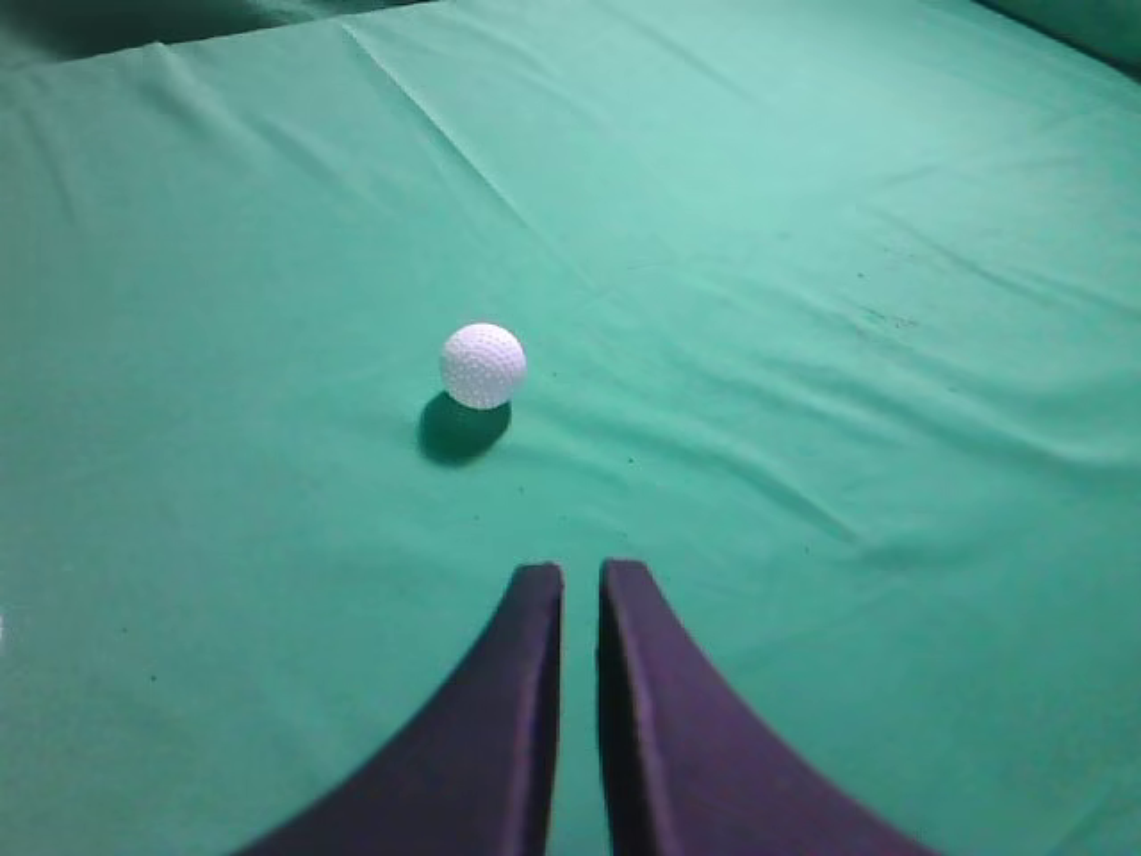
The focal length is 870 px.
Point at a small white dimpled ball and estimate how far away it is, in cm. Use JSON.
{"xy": [482, 361], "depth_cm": 38.6}
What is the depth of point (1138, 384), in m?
0.467
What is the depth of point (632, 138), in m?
0.593
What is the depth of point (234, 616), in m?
0.331
